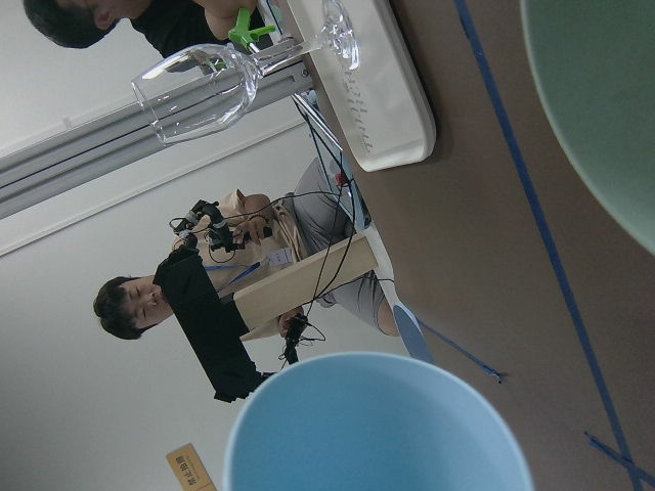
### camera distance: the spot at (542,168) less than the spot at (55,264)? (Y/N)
Y.

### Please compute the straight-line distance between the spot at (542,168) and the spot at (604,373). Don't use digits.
One hundred thirty-nine millimetres.

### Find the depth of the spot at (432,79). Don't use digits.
Three hundred thirty-five millimetres.

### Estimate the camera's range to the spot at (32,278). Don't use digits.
Two thousand four hundred two millimetres.

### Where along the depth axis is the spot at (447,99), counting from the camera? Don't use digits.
Three hundred twenty-nine millimetres.

